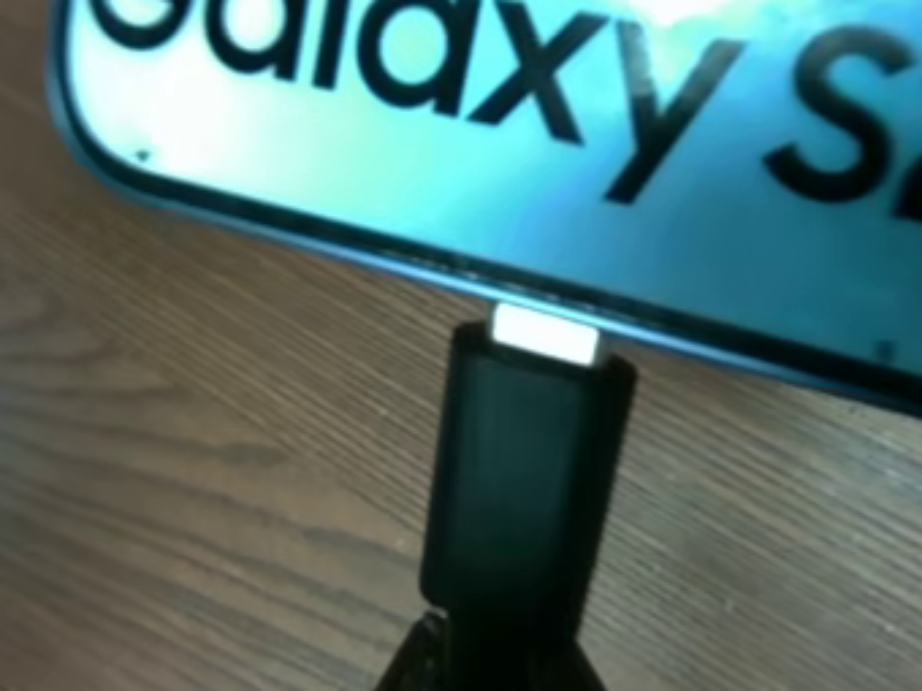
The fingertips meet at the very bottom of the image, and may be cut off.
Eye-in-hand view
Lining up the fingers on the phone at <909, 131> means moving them 0.021 m to the right and 0.062 m up.
